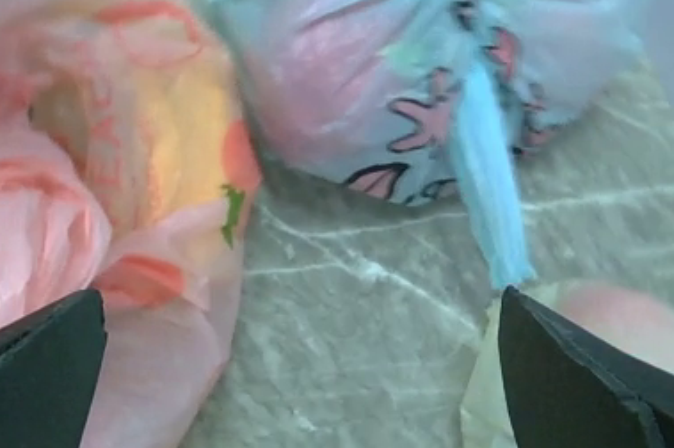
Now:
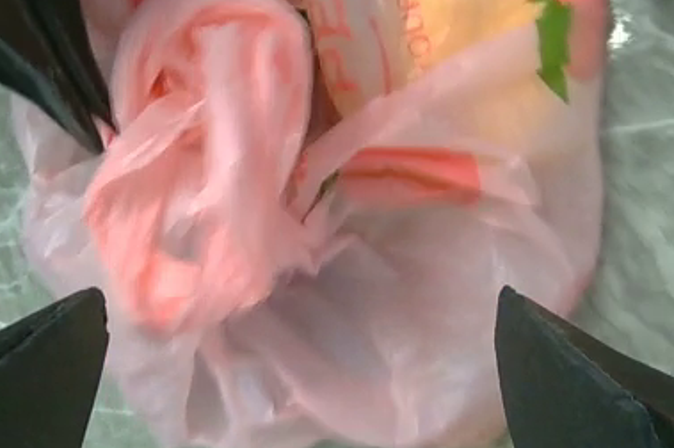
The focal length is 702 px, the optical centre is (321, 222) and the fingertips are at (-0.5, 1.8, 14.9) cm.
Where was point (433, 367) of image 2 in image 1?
[125, 420]
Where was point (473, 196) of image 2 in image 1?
[178, 300]
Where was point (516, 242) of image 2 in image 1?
[190, 336]
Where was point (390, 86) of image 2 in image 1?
[137, 223]
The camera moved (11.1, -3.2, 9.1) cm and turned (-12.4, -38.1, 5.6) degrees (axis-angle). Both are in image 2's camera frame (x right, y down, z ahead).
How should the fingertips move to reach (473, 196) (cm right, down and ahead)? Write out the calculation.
In image 1: (178, 300)
Lens distortion: small
With the camera's turn undone = (178, 300) rotated by (12.4, 38.1, -5.6) degrees = (675, 131)
Disparity in x = 675 − 473 = 202 px
Pixels from centre = 675 − 321 = 354 px
Depth = (focal length × move right − pixels from centre × move ahead) / disparity = (702 × 11.1 − 354 × 9.1) / 202 = (7792.2 − 3221.4) / 202 = 4570.8 / 202 = 22.6 cm
Right of the camera = (x − centre x) × depth / focal length = (473 − 321) × 22.6 / 702 = 4.9 cm
Down from the camera = (y − centre y) × depth / focal length = (196 − 222) × 22.6 / 702 = -0.8 cm
Offset = (right, down, depth) − fingertips = (4.9, -0.8, 22.6) − (-0.5, 1.8, 14.9) = (5.4, -2.6, 7.7) cm
If I closed now, would that point be between the fingertips? no
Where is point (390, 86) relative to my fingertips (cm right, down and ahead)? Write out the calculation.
In image 1: (137, 223)
Lens distortion: small
With the camera's turn undone = (137, 223) rotated by (12.4, 38.1, -5.6) degrees = (620, 53)
Disparity in x = 620 − 390 = 230 px
Pixels from centre = 620 − 321 = 299 px
Depth = (focal length × move right − pixels from centre × move ahead) / disparity = (702 × 11.1 − 299 × 9.1) / 230 = (7792.2 − 2720.9) / 230 = 5071.3 / 230 = 22.0 cm
Right of the camera = (x − centre x) × depth / focal length = (390 − 321) × 22.0 / 702 = 2.2 cm
Down from the camera = (y − centre y) × depth / focal length = (86 − 222) × 22.0 / 702 = -4.3 cm
Offset = (right, down, depth) − fingertips = (2.2, -4.3, 22.0) − (-0.5, 1.8, 14.9) = (2.7, -6.1, 7.1) cm
If I closed now, would that point be between the fingertips? no
